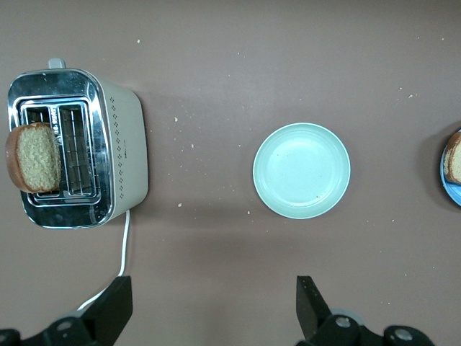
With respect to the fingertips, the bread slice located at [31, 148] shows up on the left side of the frame.
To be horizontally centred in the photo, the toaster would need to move right.
